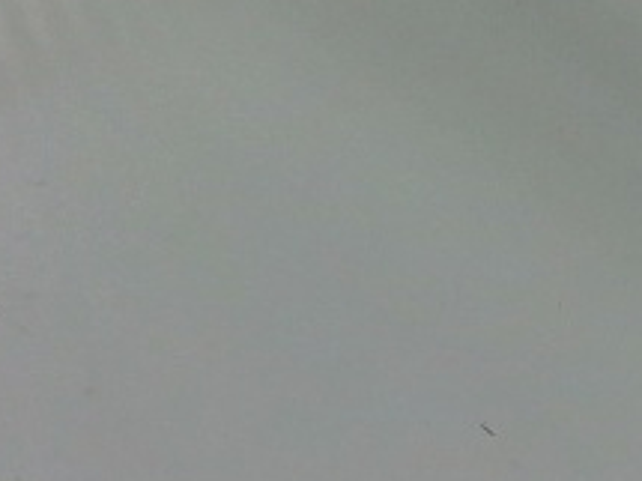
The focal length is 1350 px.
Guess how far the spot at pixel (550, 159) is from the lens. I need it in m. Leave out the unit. 0.572
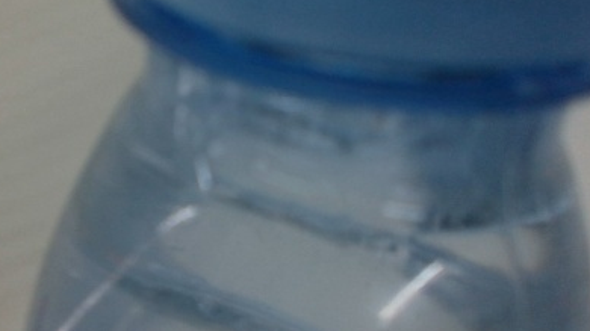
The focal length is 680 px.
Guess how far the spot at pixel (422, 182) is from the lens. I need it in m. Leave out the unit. 0.335
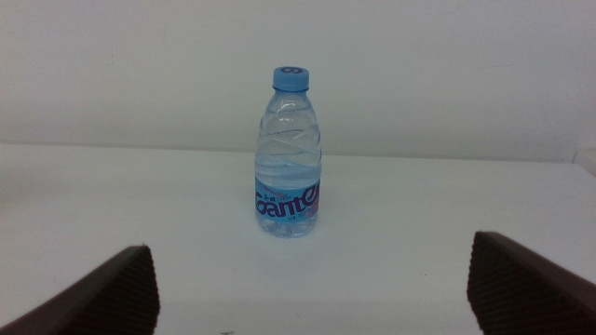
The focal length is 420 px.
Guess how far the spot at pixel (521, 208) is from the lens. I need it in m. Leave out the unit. 0.528
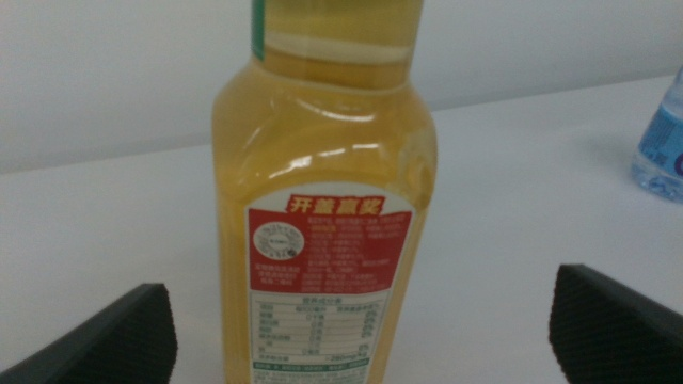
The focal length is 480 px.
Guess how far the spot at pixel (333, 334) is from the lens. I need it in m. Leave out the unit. 0.146
